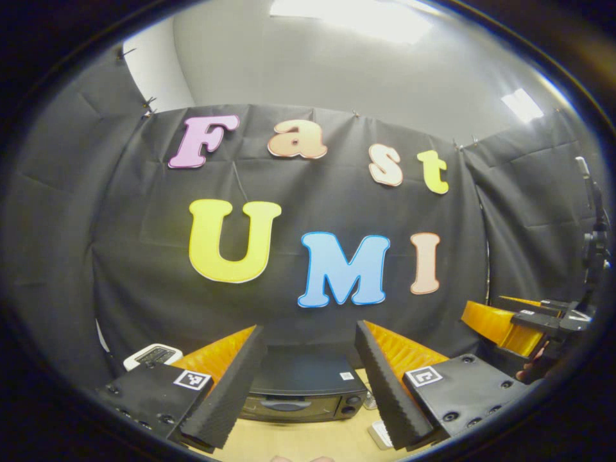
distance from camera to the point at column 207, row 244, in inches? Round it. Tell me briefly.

The distance between the lens and the point at column 207, row 244 is 26 in.

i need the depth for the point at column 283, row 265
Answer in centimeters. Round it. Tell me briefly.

From the lens, the point at column 283, row 265 is about 70 cm away.

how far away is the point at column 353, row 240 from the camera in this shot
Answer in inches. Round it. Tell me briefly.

The range from the camera to the point at column 353, row 240 is 30 in.

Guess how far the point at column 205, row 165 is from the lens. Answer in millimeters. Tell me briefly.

Along the camera's viewing axis, the point at column 205, row 165 is 716 mm out.

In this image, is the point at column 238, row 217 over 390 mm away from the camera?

yes

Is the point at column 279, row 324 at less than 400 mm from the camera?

no

